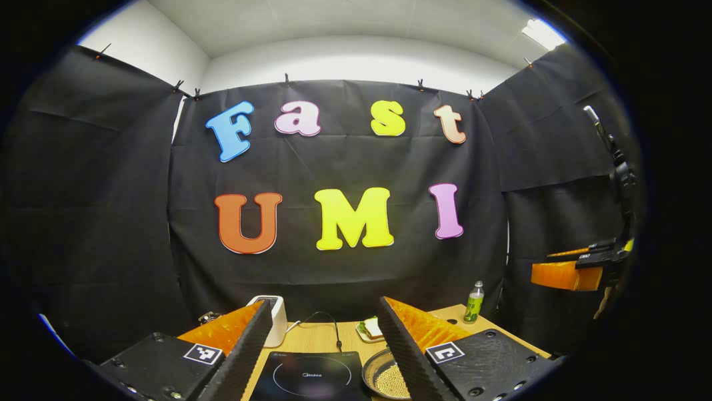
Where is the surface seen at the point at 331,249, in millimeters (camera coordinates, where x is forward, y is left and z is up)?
(872, 100, -233)

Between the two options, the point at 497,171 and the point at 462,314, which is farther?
the point at 497,171

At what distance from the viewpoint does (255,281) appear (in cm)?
76.4

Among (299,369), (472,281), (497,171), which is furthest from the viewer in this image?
(497,171)

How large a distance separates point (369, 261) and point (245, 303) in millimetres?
589

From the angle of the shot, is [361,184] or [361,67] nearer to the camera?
[361,184]

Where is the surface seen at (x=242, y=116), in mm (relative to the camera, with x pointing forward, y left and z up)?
(896, 561, 500)

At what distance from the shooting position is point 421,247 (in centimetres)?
92.5

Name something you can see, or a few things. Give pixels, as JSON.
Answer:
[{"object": "induction cooktop", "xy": [311, 387]}]

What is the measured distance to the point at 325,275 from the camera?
83.8 cm

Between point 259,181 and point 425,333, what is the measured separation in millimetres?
917

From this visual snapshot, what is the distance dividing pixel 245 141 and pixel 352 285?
2.938 feet

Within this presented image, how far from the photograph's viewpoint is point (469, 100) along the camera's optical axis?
1156mm

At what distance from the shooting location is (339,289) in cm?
83.3

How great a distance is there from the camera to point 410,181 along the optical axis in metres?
0.97

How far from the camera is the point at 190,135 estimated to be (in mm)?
820

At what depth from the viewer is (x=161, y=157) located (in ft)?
2.19

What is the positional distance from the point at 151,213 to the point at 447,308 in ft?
4.51
